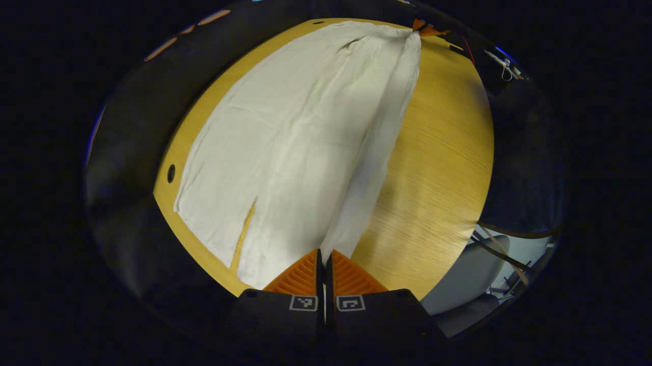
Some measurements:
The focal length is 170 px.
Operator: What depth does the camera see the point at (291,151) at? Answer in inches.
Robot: Approximately 7.9 in.
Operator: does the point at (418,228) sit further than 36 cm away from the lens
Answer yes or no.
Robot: No
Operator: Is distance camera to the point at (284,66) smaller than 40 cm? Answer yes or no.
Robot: Yes
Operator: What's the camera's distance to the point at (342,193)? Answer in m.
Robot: 0.180 m.
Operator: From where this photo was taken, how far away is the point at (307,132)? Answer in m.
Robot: It's about 0.199 m away.
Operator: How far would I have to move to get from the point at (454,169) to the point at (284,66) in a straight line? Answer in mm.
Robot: Somewhere around 365 mm.
